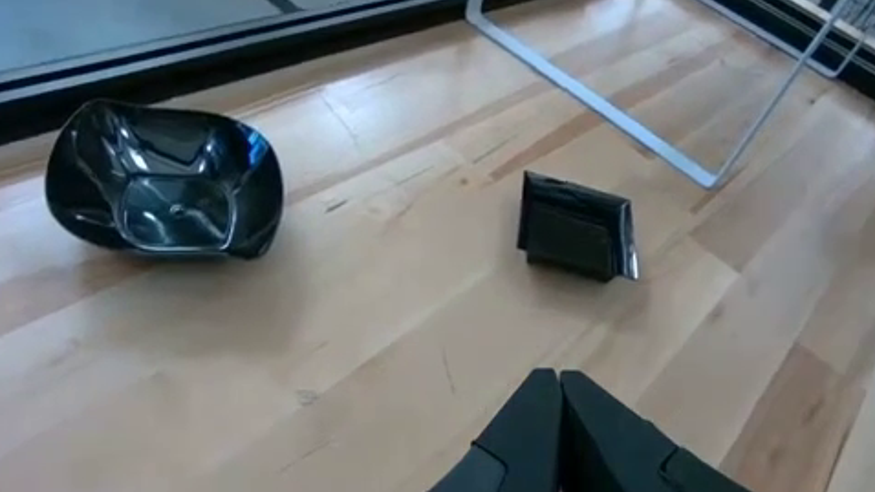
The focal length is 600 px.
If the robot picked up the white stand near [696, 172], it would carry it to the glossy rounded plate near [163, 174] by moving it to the left in the frame.
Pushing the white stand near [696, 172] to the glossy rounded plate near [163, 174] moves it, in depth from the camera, closer
